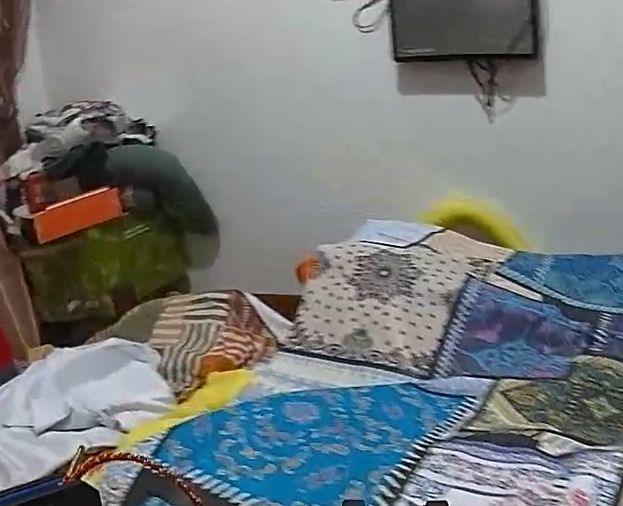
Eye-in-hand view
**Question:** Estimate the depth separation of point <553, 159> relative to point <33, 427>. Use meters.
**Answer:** 0.63

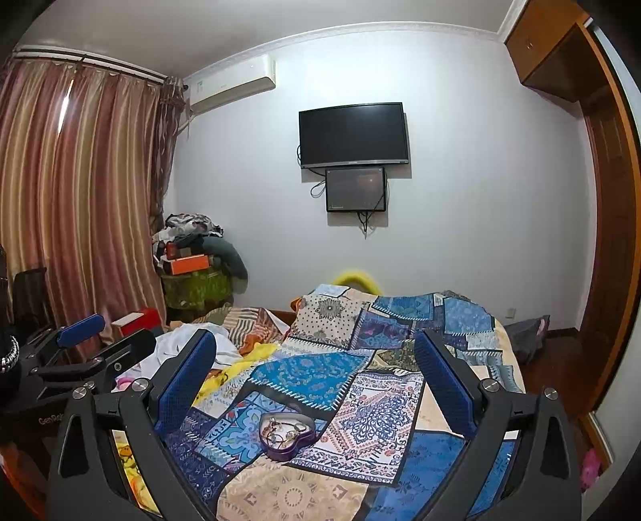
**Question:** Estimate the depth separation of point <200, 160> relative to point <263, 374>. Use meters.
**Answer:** 1.40

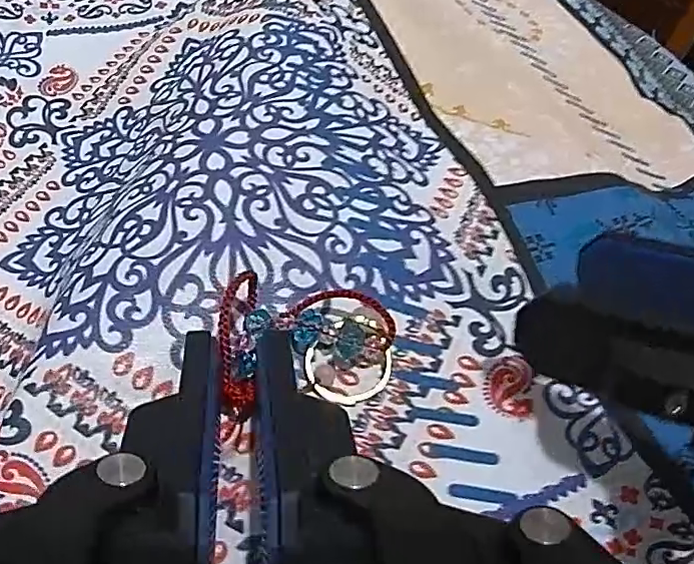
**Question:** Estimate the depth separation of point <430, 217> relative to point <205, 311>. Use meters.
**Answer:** 0.03

